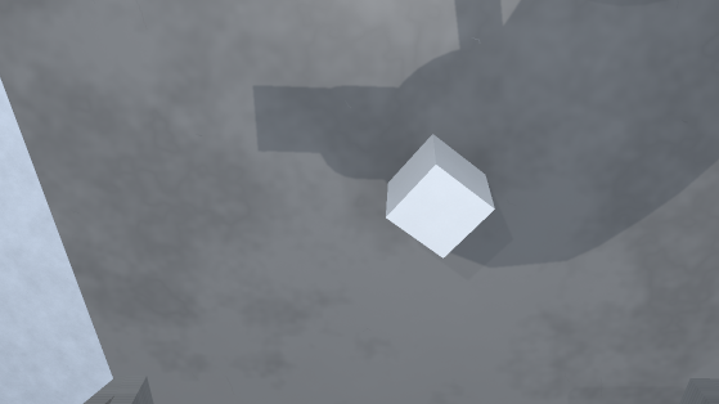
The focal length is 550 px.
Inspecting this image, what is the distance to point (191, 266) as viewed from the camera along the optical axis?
1.063 feet

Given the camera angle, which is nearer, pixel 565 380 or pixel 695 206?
pixel 695 206

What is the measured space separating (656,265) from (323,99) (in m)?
0.202

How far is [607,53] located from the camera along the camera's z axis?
0.808ft

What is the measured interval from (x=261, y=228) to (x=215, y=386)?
5.16 inches

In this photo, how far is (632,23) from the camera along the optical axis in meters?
0.239

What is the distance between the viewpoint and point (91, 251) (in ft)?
1.063

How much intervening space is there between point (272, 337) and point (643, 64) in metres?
0.255

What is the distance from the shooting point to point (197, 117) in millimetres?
278

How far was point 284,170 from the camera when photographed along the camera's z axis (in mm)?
289

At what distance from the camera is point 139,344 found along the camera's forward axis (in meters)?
0.357

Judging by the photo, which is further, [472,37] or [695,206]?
[695,206]

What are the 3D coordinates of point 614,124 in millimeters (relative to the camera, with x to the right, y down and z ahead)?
(123, -38, 262)

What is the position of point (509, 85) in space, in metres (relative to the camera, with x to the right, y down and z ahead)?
(0.071, -0.055, 0.257)

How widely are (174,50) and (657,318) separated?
0.300 meters

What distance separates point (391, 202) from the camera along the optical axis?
0.861ft

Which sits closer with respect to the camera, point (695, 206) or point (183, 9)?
point (183, 9)
